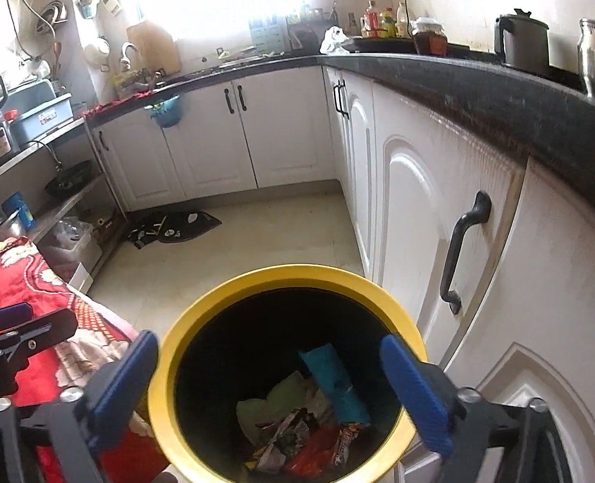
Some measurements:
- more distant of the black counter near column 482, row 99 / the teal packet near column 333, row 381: The teal packet.
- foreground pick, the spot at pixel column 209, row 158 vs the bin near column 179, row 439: The bin near column 179, row 439.
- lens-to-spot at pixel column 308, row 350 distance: 15.8 inches.
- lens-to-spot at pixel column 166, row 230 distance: 56.9 inches.
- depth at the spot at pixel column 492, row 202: 6.7 inches.
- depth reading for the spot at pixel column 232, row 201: 60.7 inches.
